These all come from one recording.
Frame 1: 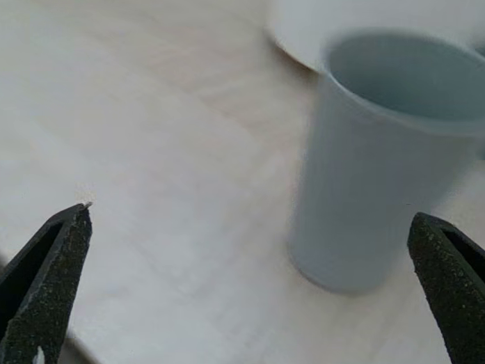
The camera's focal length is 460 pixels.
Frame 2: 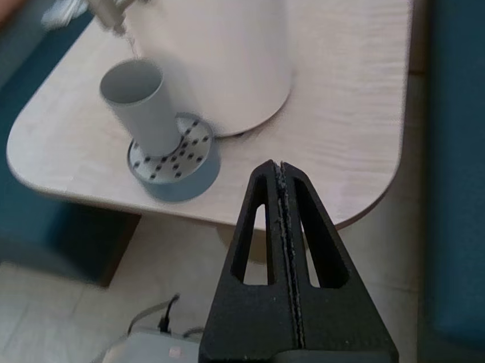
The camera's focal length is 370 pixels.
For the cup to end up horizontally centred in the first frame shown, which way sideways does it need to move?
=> left
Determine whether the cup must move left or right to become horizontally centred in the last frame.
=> right
